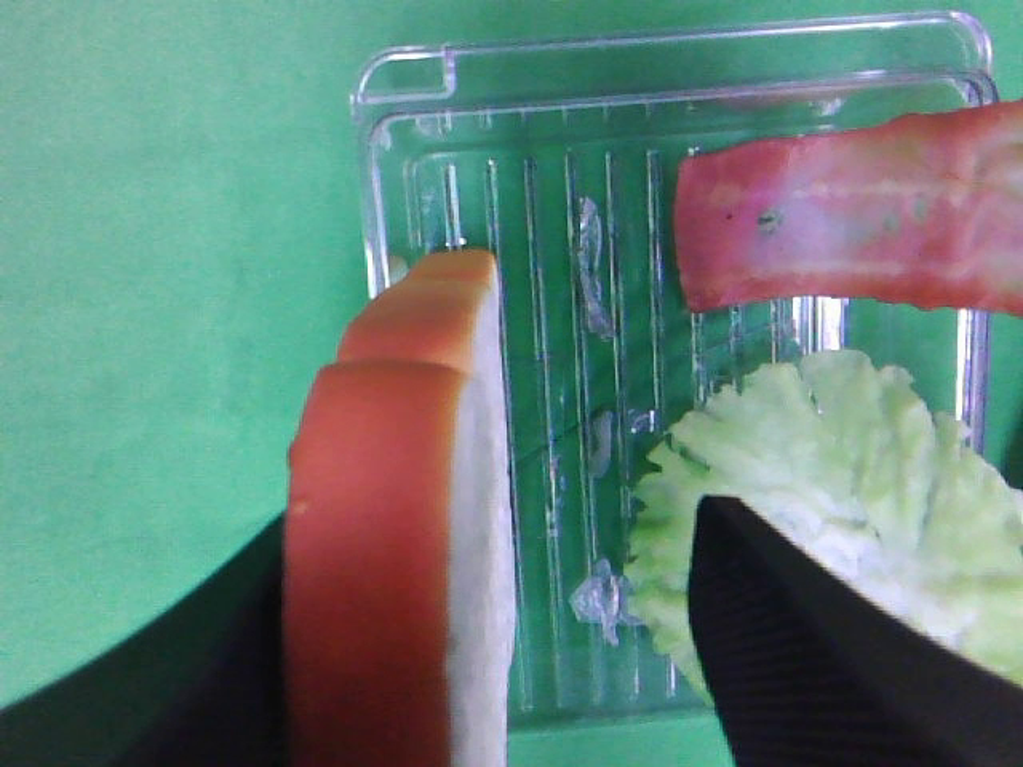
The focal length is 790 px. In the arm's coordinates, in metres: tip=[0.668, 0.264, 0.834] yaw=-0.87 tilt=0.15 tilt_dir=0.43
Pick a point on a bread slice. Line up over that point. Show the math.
Bread slice: at (400, 542)
Spot straight below the gripper: (486, 384)
Error right in the image: about -0.014 m
Error up in the image: about 0.017 m, ignoring height (the point only appears below the landing spot because of the viewpoint)
Image right, in the arm's axes = (cos(yaw), sin(yaw)) = (cos(-0.87), sin(-0.87)) = (0.645, -0.764)
Image up, in the arm's axes = (-sin(yaw), cos(yaw)) = (0.764, 0.645)
Move = error right * image right + error up * image up = -0.014 * (0.645, -0.764) + 0.017 * (0.764, 0.645) = (0.004, 0.022) m
Target = tip + move = (0.668, 0.264) + (0.004, 0.022) = (0.672, 0.286) m
Distance to move = sqrt(0.004^2 + 0.022^2) = 0.022 m
Lined up before moving (within 0.02 m)? 0.022 >= 0.02, so no
